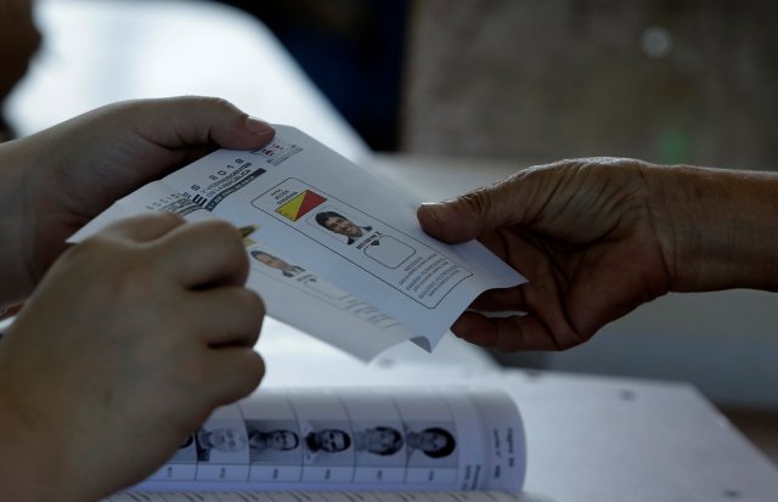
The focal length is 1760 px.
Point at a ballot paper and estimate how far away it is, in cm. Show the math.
Position in the image: (328, 242)
Opposite edges: (168, 176), (511, 286)
Apparent size = sqrt((511 - 168)^2 + (286 - 176)^2) = 360 px
Actual size: about 19.5 cm
Distance from the camera = focal length * actual size / apparent size = 1760 * 19.5 / 360 = 95.3 cm
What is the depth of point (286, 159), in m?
1.02
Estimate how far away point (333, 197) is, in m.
0.99
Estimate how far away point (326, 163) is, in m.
1.02
